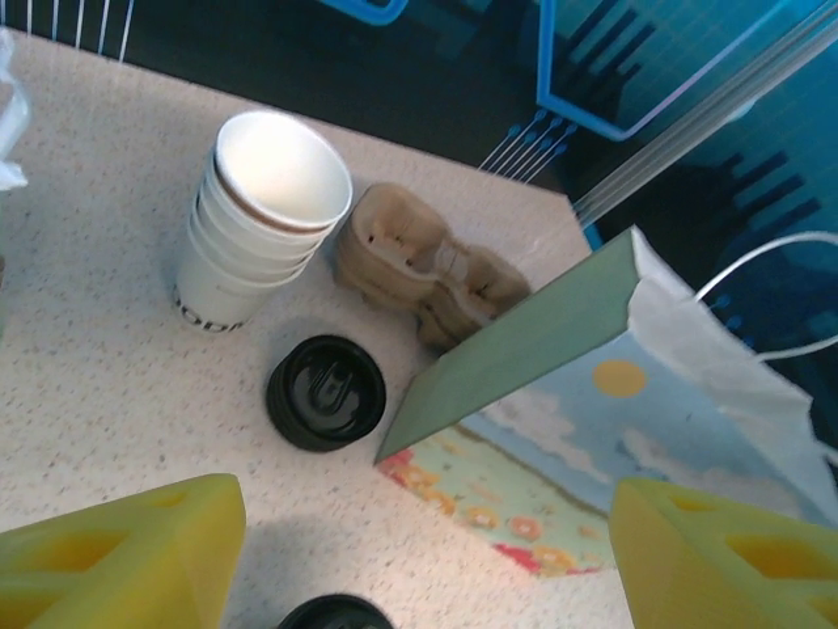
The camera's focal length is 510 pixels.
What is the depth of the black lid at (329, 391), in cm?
40.6
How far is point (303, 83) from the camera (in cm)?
59.0
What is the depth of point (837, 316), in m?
0.674
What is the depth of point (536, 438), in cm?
34.8
